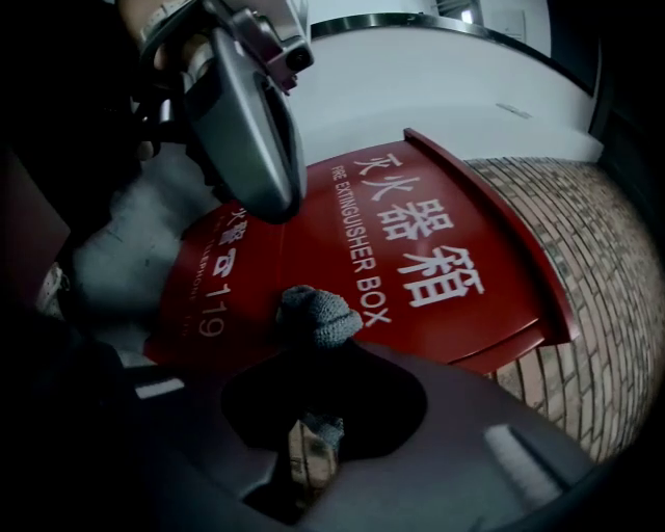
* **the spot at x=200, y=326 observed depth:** 15.5 cm
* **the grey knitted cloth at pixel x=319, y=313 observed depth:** 10.1 cm
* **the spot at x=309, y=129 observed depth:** 41.9 cm
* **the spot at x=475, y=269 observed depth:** 9.7 cm
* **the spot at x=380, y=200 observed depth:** 16.3 cm
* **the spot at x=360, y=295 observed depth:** 11.9 cm
